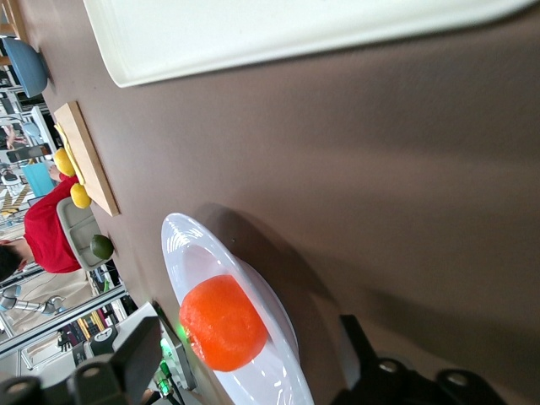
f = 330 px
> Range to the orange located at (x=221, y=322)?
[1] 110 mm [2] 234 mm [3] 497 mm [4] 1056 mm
2
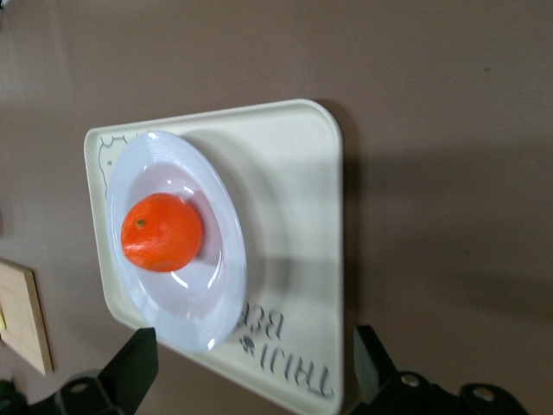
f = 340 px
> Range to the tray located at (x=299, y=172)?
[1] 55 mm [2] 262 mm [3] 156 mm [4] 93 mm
2
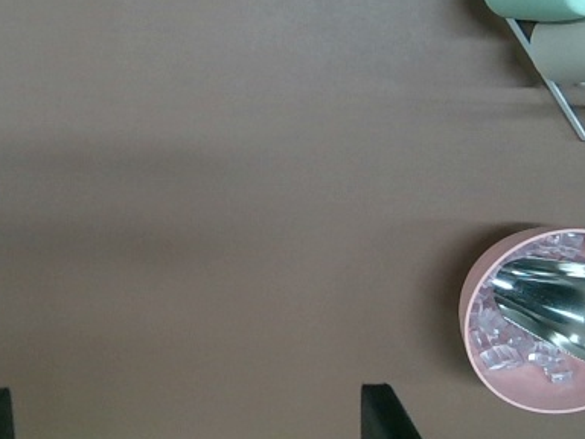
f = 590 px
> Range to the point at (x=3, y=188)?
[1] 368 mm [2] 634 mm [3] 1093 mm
2
